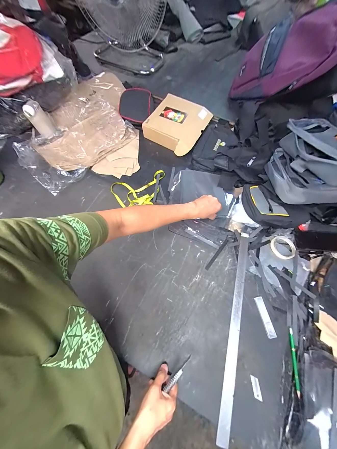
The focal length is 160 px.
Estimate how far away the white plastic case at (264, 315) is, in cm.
49.2
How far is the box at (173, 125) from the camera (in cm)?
78.1
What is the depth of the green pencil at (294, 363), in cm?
45.9
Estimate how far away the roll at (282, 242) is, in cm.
58.4
